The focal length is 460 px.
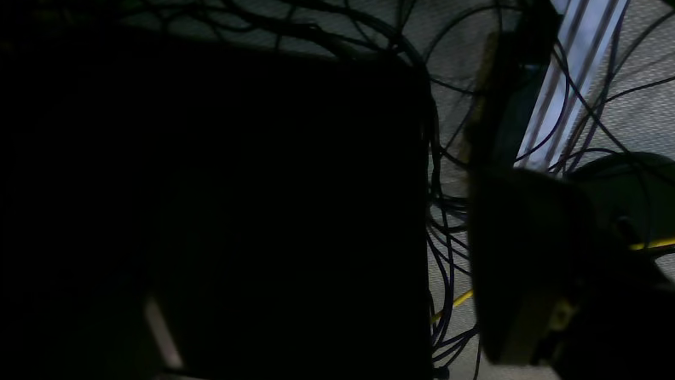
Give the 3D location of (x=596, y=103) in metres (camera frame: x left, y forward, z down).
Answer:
(-0.362, 0.641, -0.120)

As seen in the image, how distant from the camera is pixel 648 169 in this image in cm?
66.7

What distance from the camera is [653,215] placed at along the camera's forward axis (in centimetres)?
67.9

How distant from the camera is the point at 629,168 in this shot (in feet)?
2.169

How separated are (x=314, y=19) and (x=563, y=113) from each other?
35.4cm

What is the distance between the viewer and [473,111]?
0.657m

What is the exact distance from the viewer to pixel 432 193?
71.5cm

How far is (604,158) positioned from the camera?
0.666m

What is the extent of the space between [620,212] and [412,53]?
39.7 centimetres

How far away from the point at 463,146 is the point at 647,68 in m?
0.260

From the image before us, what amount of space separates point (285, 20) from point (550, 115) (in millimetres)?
370

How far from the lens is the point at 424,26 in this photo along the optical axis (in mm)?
610

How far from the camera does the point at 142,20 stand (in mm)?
650

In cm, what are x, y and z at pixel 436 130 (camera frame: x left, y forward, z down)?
(-14.6, 68.3, -8.6)
